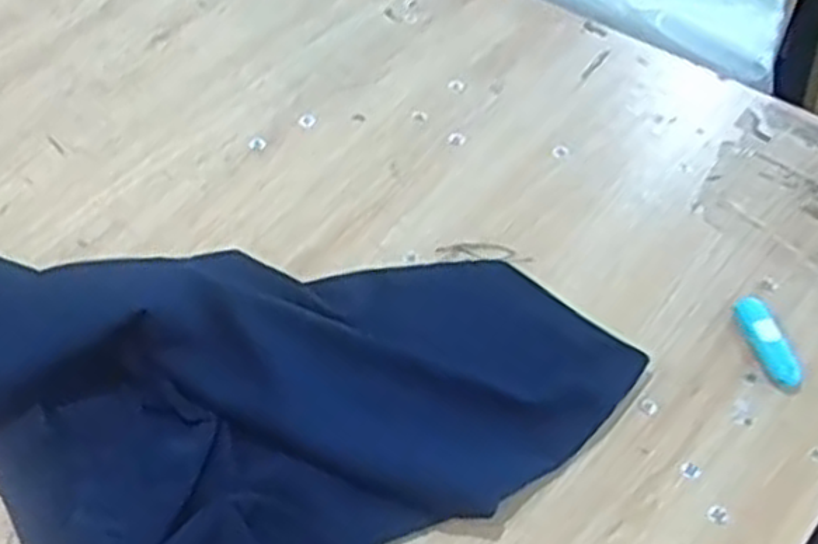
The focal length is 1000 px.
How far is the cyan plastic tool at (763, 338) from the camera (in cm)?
64.3
